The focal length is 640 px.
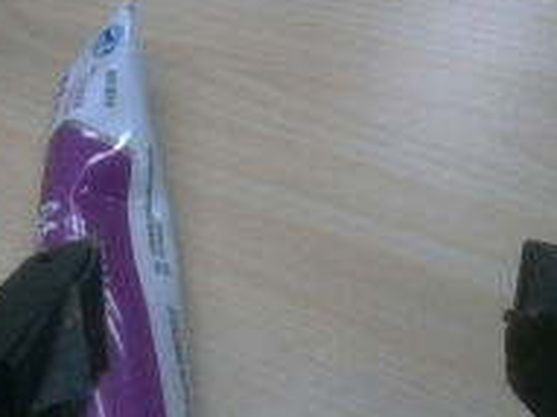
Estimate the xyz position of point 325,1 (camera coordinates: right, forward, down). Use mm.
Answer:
(20, 282, -90)

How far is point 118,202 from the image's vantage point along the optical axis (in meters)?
0.169

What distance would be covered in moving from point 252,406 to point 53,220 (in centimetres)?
6.9

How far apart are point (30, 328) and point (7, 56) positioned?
221 millimetres

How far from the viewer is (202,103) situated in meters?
0.236

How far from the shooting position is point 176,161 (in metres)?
0.215

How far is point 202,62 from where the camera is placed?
0.253m

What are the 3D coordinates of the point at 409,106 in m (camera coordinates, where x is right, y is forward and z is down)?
(0.047, 0.233, -0.037)

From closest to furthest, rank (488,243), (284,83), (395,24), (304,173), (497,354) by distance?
(497,354)
(488,243)
(304,173)
(284,83)
(395,24)

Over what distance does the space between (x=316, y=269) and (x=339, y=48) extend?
111 millimetres

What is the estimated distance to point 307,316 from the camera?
6.79 inches

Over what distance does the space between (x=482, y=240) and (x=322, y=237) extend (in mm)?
47

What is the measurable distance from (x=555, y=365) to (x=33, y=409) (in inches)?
2.63

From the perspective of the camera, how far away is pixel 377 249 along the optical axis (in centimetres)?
18.8

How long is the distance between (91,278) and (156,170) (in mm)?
99

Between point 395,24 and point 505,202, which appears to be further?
point 395,24

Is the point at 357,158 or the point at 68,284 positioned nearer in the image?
the point at 68,284

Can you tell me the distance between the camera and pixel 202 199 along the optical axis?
0.203 metres

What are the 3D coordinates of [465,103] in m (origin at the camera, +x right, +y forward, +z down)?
(0.067, 0.233, -0.038)

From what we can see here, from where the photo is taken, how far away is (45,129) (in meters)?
0.227

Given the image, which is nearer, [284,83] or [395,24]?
[284,83]

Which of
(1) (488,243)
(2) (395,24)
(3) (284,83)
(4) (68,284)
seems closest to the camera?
(4) (68,284)

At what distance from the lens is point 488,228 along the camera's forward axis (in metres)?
0.193
